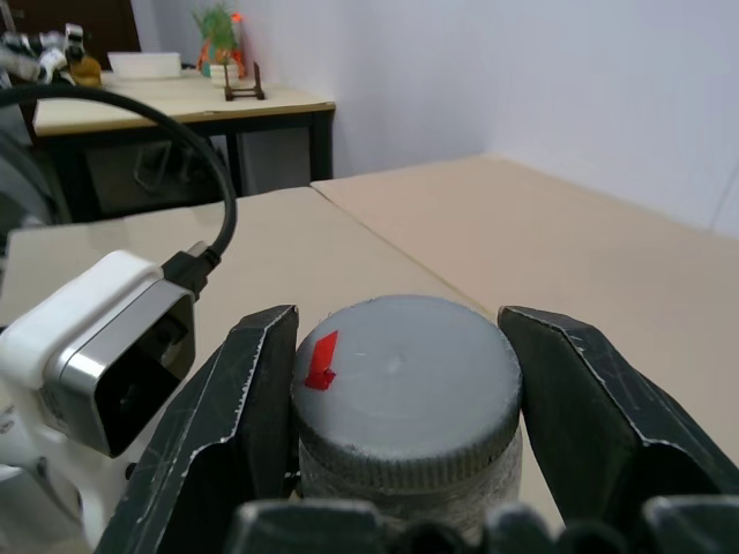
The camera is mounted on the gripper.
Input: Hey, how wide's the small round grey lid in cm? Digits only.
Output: 4.2
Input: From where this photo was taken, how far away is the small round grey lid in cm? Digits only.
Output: 8.5
